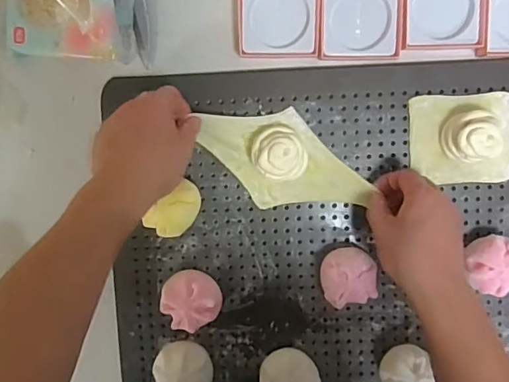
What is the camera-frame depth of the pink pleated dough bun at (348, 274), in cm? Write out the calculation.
Edge pixels: (340, 247), (340, 309)
Actual size across the line of sight ~ 6.6 cm
Size in pixels = 309 - 247 = 62 px
Focal length ~ 500 px
Distance = focal length * actual size / size in pixels = 500 * 6.6 / 62 = 53.2 cm
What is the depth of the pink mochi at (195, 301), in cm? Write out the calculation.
Edge pixels: (190, 269), (190, 333)
Actual size across the line of sight ~ 7.1 cm
Size in pixels = 333 - 269 = 64 px
Distance = focal length * actual size / size in pixels = 500 * 7.1 / 64 = 55.5 cm
